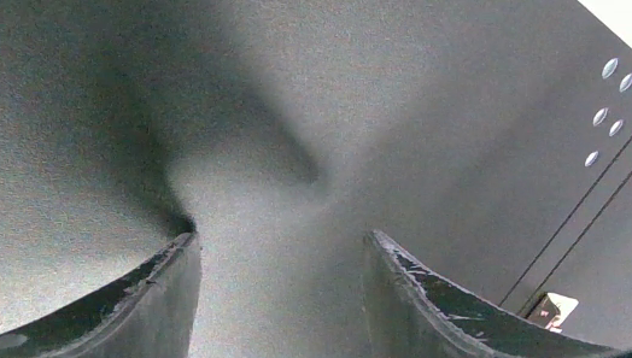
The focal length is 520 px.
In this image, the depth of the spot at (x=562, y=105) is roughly 7.7 inches.
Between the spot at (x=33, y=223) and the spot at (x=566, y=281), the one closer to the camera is the spot at (x=33, y=223).
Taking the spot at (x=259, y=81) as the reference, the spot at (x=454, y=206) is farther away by 2.5 inches.
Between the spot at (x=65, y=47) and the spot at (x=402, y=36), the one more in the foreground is the spot at (x=65, y=47).
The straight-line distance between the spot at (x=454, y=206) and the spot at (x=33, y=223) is 5.6 inches.
